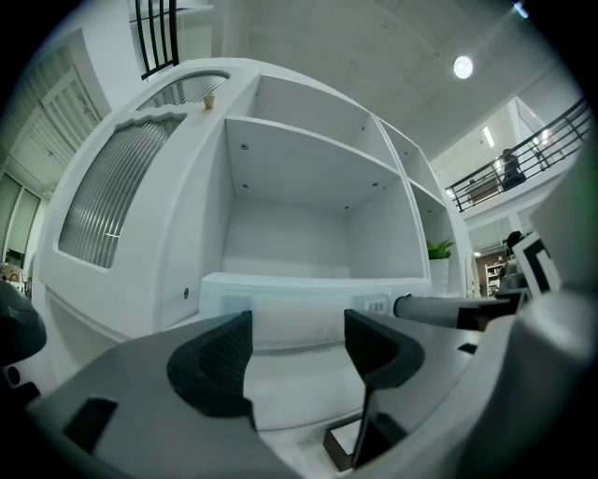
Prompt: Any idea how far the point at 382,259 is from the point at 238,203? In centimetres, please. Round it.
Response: 43

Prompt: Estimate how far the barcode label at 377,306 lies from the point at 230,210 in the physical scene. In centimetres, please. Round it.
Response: 40

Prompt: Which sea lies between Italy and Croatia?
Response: The Adriatic Sea lies between Italy and Croatia.

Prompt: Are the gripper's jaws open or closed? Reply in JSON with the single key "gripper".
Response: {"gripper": "open"}

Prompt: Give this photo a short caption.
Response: Gripper facing an empty white cabinet

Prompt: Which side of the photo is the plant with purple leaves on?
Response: The plant is on the right side, but its leaves are green, not purple.

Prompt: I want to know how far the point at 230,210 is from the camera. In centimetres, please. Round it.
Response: 37

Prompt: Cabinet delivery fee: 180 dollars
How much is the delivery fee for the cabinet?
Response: 180 dollars

